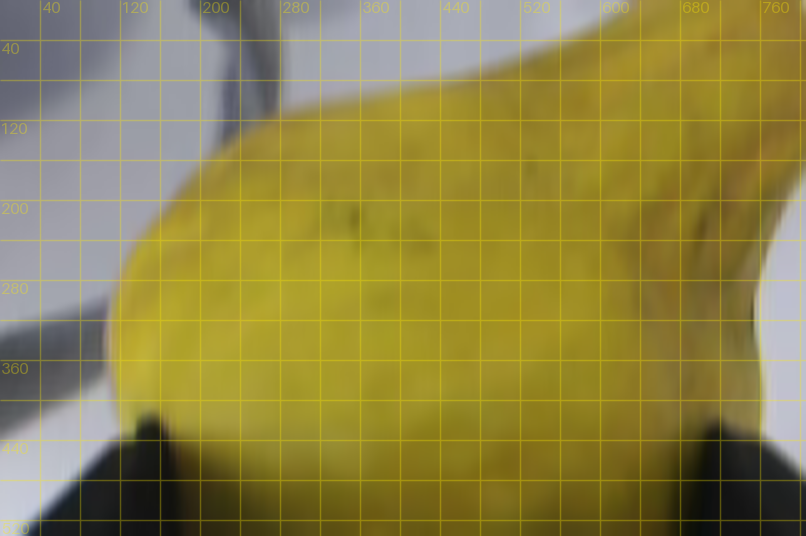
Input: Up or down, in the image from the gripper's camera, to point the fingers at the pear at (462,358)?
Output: Go up to aim at the pear at (462,358).
